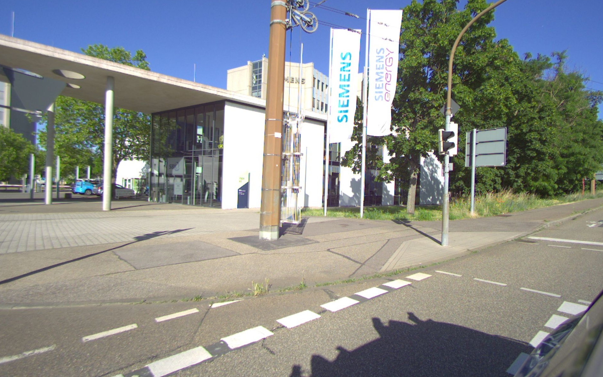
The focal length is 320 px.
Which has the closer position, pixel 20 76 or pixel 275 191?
pixel 20 76

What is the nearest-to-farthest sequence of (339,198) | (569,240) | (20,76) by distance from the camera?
(20,76), (569,240), (339,198)

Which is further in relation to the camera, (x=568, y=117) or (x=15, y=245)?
(x=568, y=117)

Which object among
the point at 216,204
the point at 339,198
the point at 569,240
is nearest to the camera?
the point at 569,240

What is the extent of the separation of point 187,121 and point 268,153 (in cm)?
2389

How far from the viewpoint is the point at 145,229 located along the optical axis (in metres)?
10.7

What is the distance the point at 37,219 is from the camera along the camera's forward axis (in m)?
13.7

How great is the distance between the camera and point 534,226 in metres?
11.9

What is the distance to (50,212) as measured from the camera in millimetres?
16292

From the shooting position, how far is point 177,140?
30.4 metres

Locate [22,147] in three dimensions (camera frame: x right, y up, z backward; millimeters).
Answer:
(-46060, 6462, -51406)

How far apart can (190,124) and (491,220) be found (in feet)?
90.3

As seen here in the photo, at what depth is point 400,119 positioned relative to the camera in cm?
1855

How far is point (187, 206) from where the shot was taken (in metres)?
22.9

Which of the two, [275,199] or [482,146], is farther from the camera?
[482,146]

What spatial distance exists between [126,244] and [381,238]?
657 cm

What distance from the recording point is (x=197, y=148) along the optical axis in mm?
24595

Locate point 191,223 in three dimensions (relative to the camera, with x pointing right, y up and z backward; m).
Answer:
(-4.32, -1.31, -12.33)

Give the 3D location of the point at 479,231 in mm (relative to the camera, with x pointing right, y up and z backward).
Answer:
(5821, -1363, -10409)

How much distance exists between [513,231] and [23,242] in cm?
1457

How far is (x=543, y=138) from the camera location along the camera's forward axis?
22838 millimetres

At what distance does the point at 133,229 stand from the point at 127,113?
24.1m

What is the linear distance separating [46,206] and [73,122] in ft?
39.9
